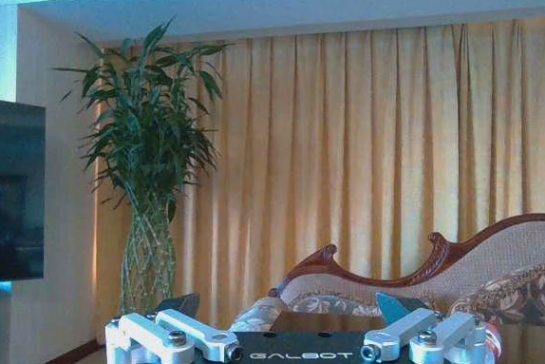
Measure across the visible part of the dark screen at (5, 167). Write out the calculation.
Real size ~ 94.5 cm
Edges: (5, 101), (5, 280)
Size in the image = 280 - 101 = 179 px
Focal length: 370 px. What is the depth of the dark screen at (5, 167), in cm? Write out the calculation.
Depth = focal length * real size / size in the image = 370 * 94.5 / 179 = 195.3 cm
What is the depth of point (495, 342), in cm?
61.4
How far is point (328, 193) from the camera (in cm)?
264.0
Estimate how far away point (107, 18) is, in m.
2.34
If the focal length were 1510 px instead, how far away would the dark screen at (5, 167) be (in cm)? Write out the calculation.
Depth = focal length * real size / size in the image = 1510 * 94.5 / 179 = 797.2 cm
